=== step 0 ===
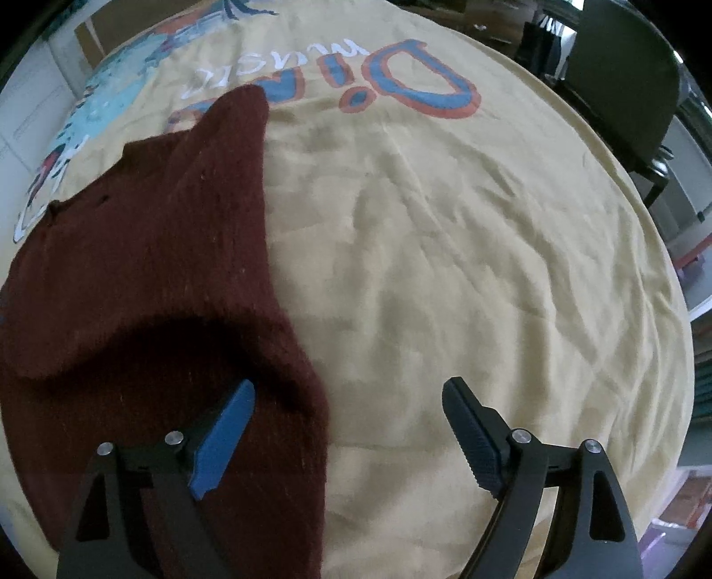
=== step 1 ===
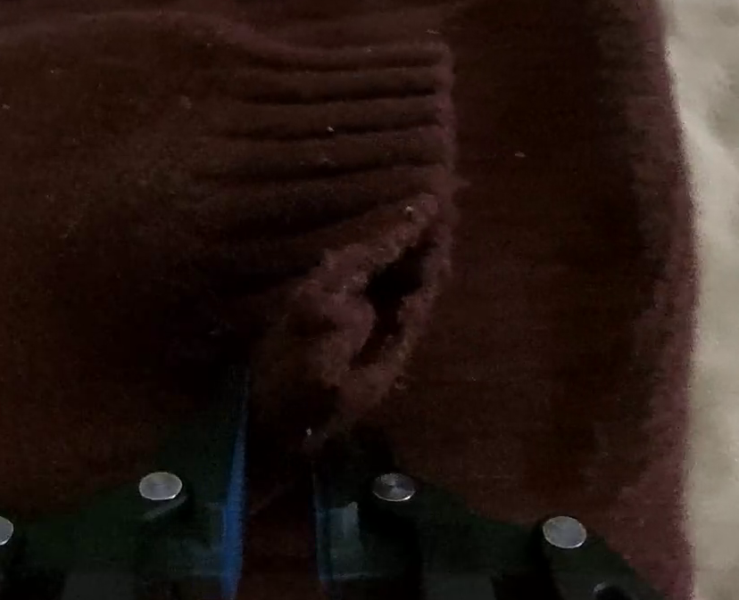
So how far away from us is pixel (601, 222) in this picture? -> approx. 127 millimetres
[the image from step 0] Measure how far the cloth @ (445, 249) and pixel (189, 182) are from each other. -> approx. 165 millimetres
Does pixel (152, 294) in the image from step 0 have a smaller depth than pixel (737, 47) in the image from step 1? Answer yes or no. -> yes
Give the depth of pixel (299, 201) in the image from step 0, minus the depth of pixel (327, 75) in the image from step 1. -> 28 millimetres
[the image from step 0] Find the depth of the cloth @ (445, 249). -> approx. 151 millimetres
